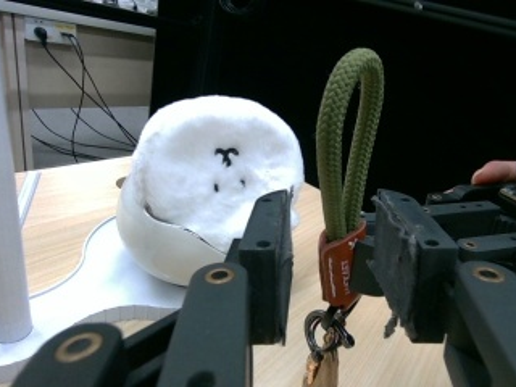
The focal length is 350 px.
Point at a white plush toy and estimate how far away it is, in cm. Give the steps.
Pixel: (216, 155)
Edge pixels: (118, 226), (292, 133)
Span in the image = √((292 − 118)² + (226 − 133)²) = 197 px
True span ≈ 16.5 cm
Distance from the camera = focal length × true span ÷ span in the image = 350 × 16.5 ÷ 197 = 29.3 cm
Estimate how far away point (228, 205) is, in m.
0.293
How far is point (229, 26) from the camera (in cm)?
125.9
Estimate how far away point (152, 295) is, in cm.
29.1
